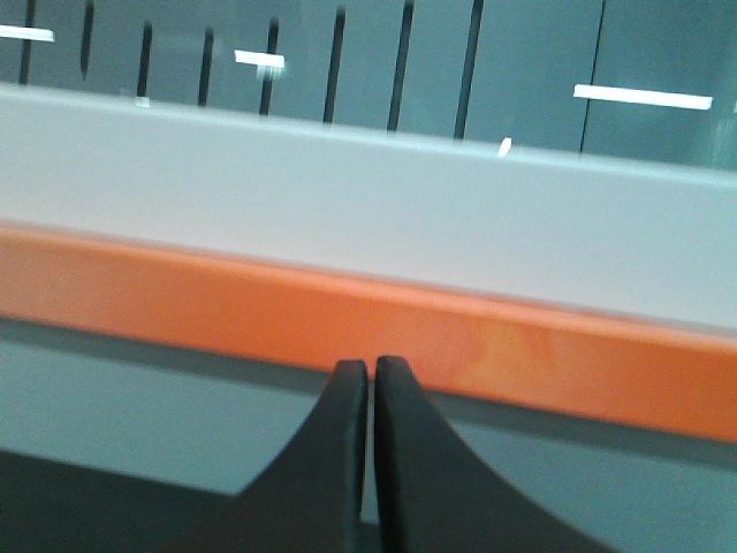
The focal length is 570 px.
Query: Estimate, in the real 3D scene, the distance from point (410, 197) to point (374, 523). Use a full sentence.
Result: Going straight from point (410, 197) to point (374, 523) covers 9.9 centimetres.
Query: Let me check the distance from point (118, 205) to point (120, 116). Use a full sentence.
Result: The direct distance between point (118, 205) and point (120, 116) works out to 3.1 centimetres.
Query: Between point (519, 409) and point (374, 523), which is at greater depth? Use a full sentence.
Result: Of point (519, 409) and point (374, 523), the more distant from the viewpoint is point (519, 409).
Query: the depth at point (228, 113)? Use a full sentence.
Result: The distance from the camera to point (228, 113) is 30.8 centimetres.
Query: What is the true 3D distance from point (290, 191) to point (228, 113)? Use a full sentence.
Result: Point (290, 191) and point (228, 113) are 13.3 centimetres apart.
Query: Under 8 centimetres from the camera, point (120, 116)? (yes/no)
Result: No
Query: Tell me how far into the scene point (290, 191) sits, measured from the camera. Use a full sentence.
Result: In camera coordinates, point (290, 191) has a depth of 19.8 centimetres.
Query: please estimate depth for point (118, 205)
Use a full sentence.
Result: Point (118, 205) sits 20.6 centimetres from the camera.
